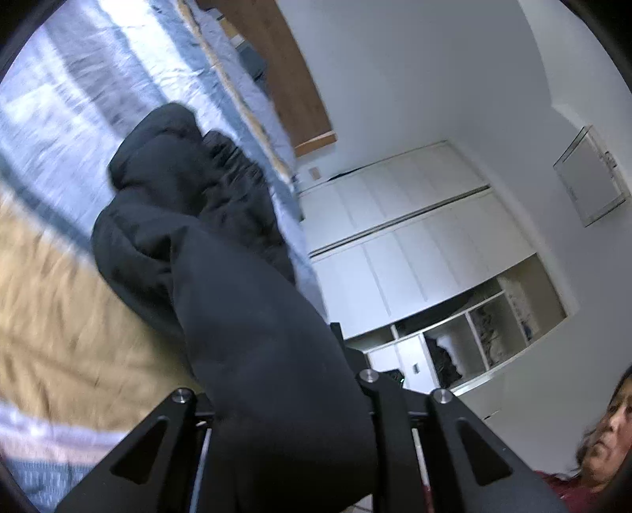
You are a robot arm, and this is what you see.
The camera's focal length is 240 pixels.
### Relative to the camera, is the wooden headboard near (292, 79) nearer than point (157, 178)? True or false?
False

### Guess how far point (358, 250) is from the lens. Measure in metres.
Around 2.071 m

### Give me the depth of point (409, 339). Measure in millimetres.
Around 1670 mm

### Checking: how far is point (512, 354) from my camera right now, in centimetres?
Around 141.6 cm

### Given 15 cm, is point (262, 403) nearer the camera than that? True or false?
True

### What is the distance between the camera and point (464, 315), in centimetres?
Around 164.9 cm

